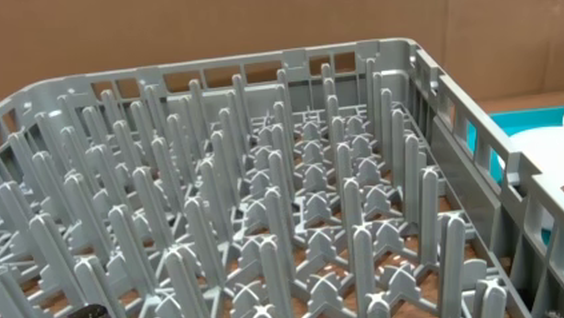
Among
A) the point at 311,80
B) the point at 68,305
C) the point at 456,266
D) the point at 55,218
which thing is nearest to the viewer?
the point at 456,266

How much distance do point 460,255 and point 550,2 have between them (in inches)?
17.95

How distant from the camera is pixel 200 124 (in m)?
0.570

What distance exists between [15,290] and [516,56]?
0.607 m

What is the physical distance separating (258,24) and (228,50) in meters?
0.054

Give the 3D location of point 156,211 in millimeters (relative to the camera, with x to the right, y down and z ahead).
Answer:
(-102, 44, 366)

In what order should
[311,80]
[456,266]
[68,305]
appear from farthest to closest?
[311,80], [68,305], [456,266]

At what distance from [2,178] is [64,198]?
0.270 feet

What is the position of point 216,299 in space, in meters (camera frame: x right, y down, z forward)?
(-0.047, 0.102, 0.315)

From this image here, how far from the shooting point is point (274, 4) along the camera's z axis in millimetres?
567

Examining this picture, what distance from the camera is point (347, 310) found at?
28.4 centimetres

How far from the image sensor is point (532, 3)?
534 mm

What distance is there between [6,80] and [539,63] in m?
0.760

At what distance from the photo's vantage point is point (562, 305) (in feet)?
0.728

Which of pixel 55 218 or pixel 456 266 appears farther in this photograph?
pixel 55 218

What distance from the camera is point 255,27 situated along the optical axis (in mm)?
584

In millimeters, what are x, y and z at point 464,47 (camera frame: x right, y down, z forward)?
(247, -151, 569)

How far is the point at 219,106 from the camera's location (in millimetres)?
586

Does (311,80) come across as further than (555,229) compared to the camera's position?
Yes

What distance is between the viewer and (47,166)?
0.497m

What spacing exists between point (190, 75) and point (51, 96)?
0.591 ft

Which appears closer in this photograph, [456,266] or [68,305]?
[456,266]

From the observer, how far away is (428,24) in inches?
21.97
